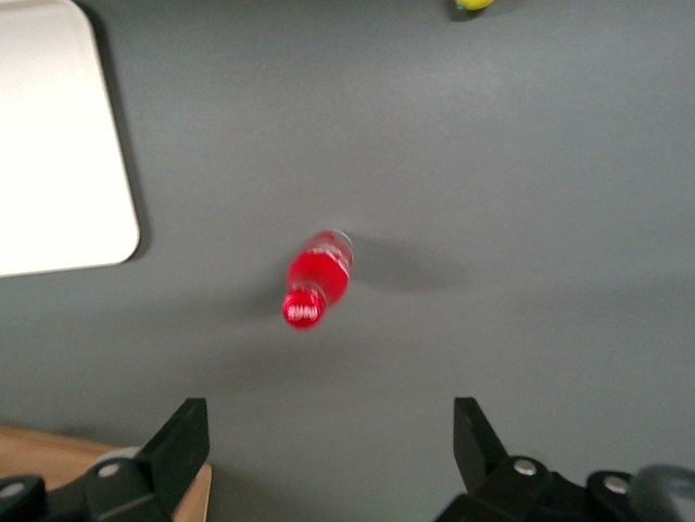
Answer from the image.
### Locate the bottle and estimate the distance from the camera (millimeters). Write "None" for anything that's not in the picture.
x=315, y=276, 302 mm

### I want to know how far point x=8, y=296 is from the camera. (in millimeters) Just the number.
465

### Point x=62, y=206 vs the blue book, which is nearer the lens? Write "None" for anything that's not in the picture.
None

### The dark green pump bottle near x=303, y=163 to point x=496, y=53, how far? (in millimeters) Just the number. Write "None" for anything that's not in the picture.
None

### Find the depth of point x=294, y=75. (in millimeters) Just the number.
408

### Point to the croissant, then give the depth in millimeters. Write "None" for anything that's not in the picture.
None

